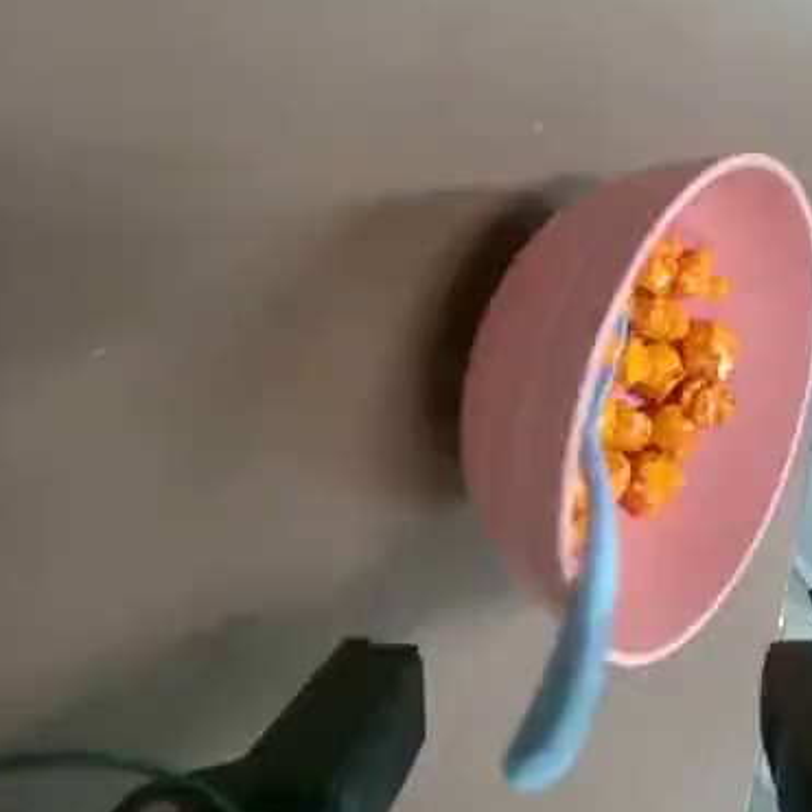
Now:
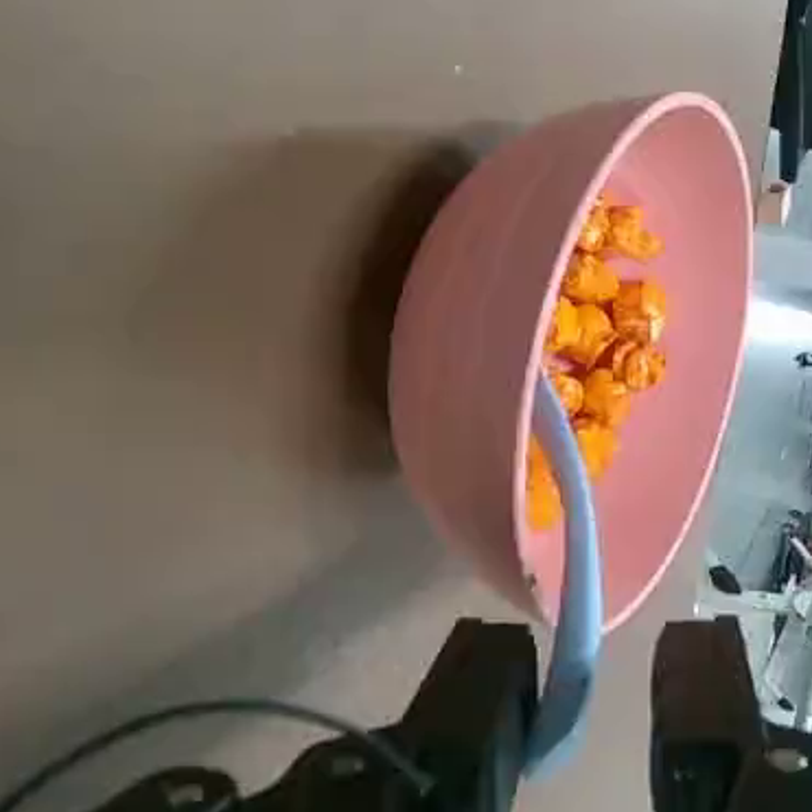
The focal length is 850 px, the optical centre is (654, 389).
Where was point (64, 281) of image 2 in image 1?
[182, 334]
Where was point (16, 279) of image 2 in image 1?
[143, 334]
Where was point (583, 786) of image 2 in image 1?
[653, 802]
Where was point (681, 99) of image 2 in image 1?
[744, 160]
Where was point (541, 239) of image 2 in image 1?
[594, 299]
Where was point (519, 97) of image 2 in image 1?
[598, 150]
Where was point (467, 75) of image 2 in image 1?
[546, 134]
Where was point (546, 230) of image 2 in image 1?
[598, 291]
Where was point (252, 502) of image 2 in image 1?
[337, 523]
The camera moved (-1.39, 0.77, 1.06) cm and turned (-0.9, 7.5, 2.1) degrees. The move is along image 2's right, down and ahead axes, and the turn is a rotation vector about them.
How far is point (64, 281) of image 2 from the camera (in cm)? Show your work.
Match in image 1: (182, 334)
Lens distortion: small
Without the rotation = (182, 334) rotated by (0.9, -7.5, -2.1) degrees = (21, 336)
Disparity in y = 336 - 281 = 55 px
Pixels from centre = 336 - 389 = -53 px
Depth = (focal length * move down - pixels from centre * move ahead) / disparity = (850 * 0.77 - (-53) * 1.06) / 55 = (654.5 - (-56.18)) / 55 = 710.68 / 55 = 12.9 cm
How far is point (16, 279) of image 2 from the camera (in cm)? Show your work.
Match in image 1: (143, 334)
Lens distortion: too large to triangulate
Estimated depth ~ 11.8 cm
